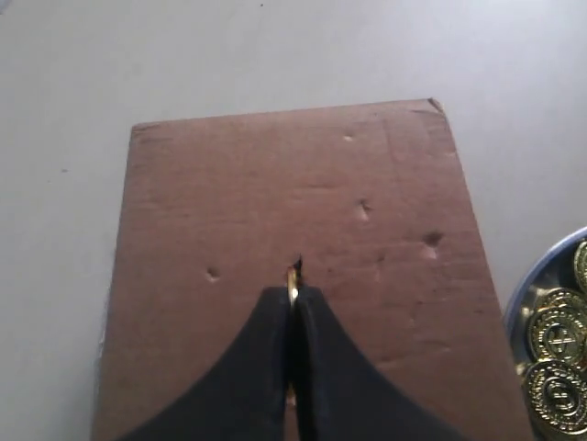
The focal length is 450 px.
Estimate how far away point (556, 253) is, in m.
0.240
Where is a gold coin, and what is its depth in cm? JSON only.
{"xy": [557, 330], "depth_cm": 22.8}
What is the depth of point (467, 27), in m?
0.335
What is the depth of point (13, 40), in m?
0.378
